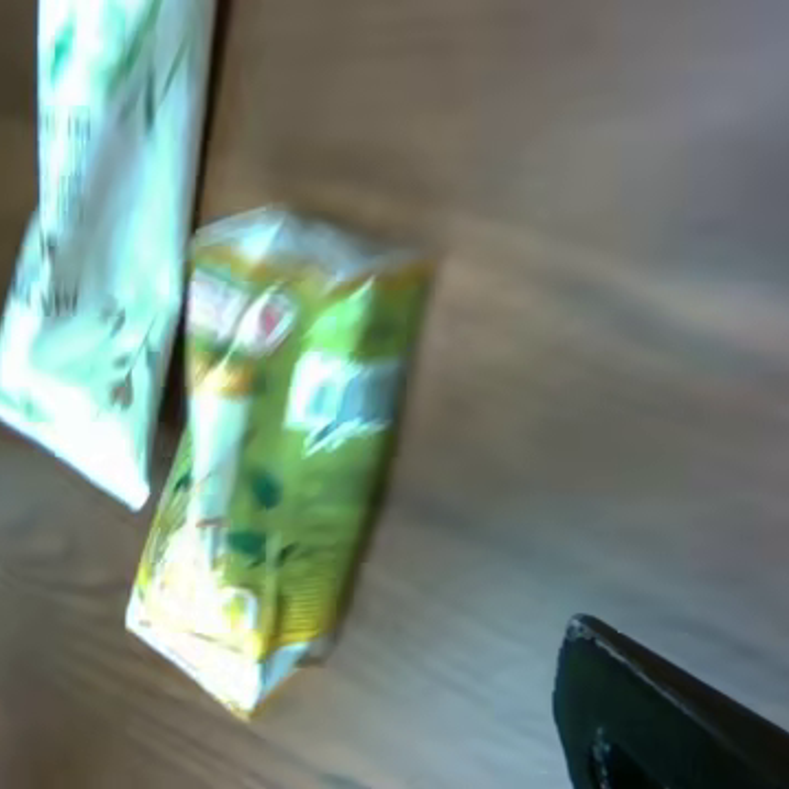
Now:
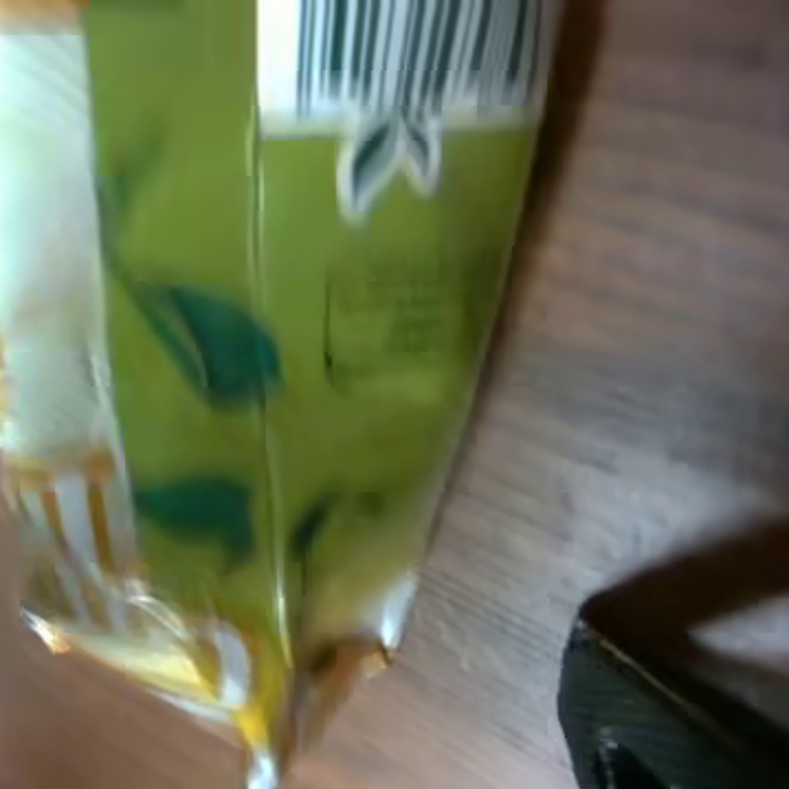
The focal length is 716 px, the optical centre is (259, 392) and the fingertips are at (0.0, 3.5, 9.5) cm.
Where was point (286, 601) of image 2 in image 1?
[274, 585]
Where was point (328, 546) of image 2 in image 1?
[289, 564]
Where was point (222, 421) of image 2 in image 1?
[263, 512]
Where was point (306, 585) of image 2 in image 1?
[281, 580]
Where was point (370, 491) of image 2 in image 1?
[308, 548]
